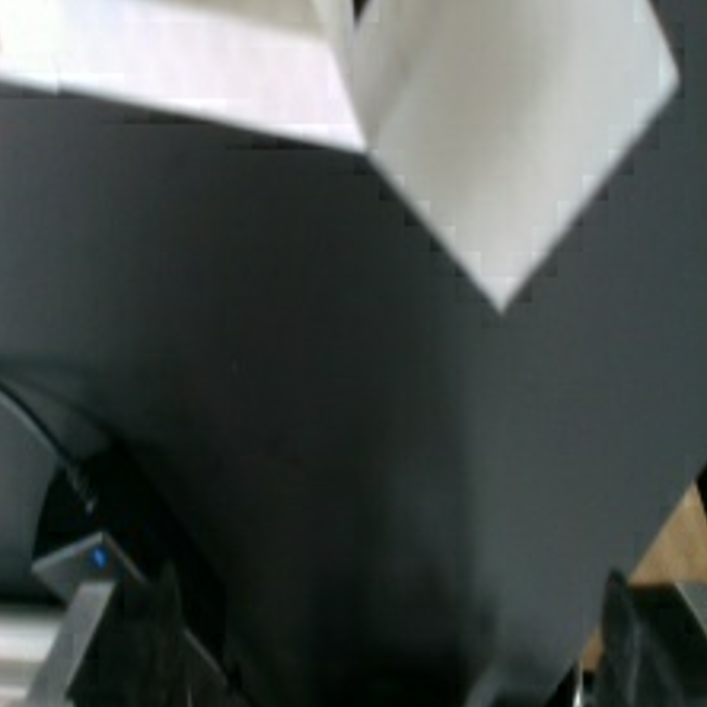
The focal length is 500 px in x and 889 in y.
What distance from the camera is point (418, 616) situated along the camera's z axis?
1.282 feet

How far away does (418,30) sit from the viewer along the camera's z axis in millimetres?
76

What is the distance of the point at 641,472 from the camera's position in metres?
0.31

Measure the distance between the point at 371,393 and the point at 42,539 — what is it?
0.598 feet

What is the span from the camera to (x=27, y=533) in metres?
0.32

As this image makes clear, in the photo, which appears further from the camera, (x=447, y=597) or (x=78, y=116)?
(x=447, y=597)

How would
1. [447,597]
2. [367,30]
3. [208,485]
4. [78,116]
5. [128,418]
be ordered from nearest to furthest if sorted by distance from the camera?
1. [367,30]
2. [78,116]
3. [128,418]
4. [208,485]
5. [447,597]

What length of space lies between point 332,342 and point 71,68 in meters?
0.13

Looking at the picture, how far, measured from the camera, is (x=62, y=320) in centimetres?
23.9

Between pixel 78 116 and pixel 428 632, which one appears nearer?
pixel 78 116

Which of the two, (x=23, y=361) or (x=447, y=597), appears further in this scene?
(x=447, y=597)

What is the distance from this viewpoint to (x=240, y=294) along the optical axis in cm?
23.5

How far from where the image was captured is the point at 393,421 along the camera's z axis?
0.28 metres

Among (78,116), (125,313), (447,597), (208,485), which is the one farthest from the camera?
(447,597)

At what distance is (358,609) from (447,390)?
15.6 centimetres

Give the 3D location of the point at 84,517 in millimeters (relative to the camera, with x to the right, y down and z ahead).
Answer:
(-143, 49, 271)

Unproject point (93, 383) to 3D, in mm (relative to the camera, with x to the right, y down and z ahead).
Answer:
(-132, 9, 259)

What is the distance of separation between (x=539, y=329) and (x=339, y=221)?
109mm

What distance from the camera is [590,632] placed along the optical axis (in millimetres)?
412

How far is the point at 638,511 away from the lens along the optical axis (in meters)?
0.33

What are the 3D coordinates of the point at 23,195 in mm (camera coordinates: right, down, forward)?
(-135, -36, 207)

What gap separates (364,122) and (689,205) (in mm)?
201

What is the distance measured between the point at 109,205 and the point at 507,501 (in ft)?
0.80
